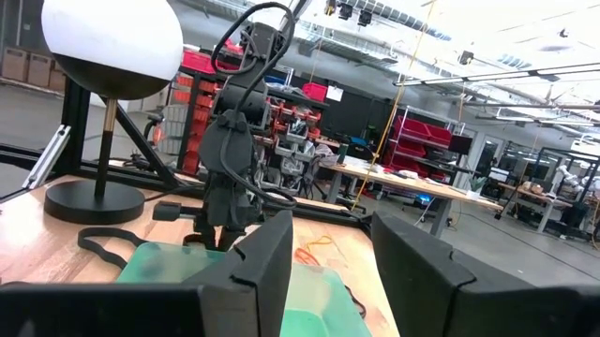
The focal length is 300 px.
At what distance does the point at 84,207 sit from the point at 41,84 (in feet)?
19.014

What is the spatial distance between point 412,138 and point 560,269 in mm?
2390

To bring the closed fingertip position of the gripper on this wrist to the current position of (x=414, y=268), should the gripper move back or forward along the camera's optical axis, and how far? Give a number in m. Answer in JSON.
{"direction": "back", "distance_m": 0.035}

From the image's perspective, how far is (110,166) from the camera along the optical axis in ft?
2.402

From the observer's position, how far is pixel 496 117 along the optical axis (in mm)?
5377

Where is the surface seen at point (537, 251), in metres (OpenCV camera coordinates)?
(3.275, 1.117, 4.186)

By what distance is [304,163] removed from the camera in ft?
7.884

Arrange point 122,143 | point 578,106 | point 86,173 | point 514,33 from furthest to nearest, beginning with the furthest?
point 578,106 > point 514,33 > point 122,143 > point 86,173

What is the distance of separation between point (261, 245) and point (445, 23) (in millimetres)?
5206

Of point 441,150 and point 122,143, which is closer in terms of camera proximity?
point 122,143

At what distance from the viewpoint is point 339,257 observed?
2.036ft

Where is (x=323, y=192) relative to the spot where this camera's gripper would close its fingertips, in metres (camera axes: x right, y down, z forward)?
(0.219, 0.202, 3.036)

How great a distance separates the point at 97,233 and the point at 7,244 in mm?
98

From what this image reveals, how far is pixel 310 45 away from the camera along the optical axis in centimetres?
505.1

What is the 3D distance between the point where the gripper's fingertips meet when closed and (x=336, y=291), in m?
0.331

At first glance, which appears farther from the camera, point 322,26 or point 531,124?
point 531,124

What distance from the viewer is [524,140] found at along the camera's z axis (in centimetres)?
545.7

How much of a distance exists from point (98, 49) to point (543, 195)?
6.491 metres

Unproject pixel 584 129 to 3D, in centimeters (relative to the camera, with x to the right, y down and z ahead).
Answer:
(486.8, -71.3, 519.7)

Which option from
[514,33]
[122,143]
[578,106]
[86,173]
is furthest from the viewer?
[578,106]

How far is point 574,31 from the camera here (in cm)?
398.0

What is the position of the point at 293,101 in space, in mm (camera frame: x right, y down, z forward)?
(-58, -529, 2322)

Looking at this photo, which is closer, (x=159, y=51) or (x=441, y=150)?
(x=159, y=51)

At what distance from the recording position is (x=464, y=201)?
260.7cm

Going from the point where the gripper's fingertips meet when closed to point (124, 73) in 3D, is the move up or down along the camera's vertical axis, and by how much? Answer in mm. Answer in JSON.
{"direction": "up", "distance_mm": 169}

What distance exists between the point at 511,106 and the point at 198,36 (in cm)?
540.0

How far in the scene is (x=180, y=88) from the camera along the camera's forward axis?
10.137 feet
